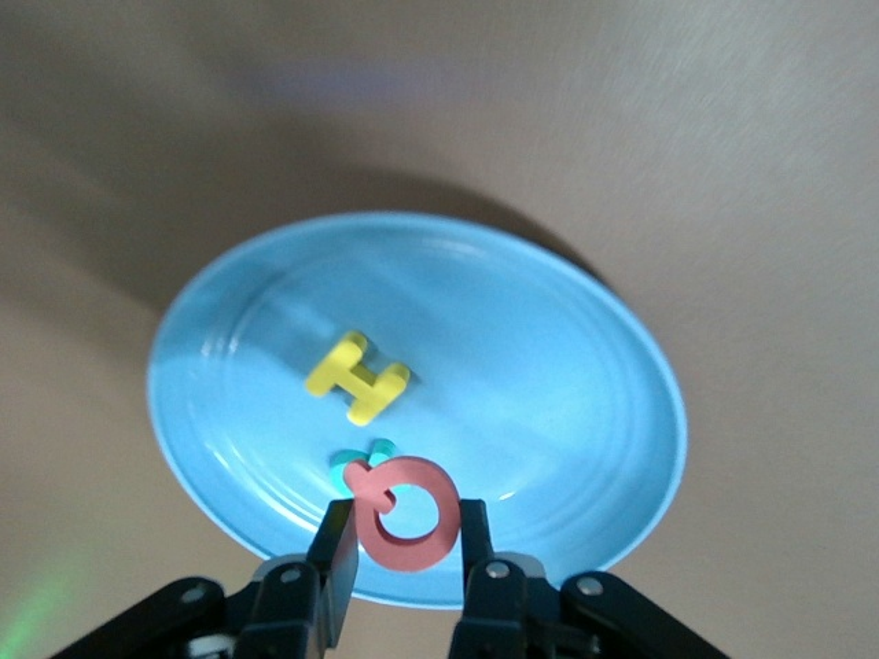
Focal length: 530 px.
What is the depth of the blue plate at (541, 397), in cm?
18.1
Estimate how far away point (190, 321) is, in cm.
17.8
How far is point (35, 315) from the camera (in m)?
0.21
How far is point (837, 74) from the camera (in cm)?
13.9
